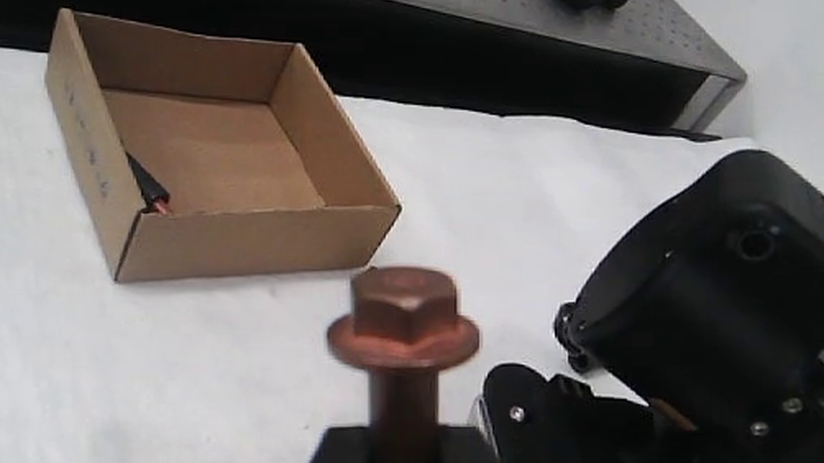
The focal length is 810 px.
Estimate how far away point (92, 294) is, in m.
0.381
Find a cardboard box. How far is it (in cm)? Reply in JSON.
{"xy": [238, 127], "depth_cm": 51.2}
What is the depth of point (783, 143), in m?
0.886
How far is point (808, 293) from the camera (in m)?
0.218
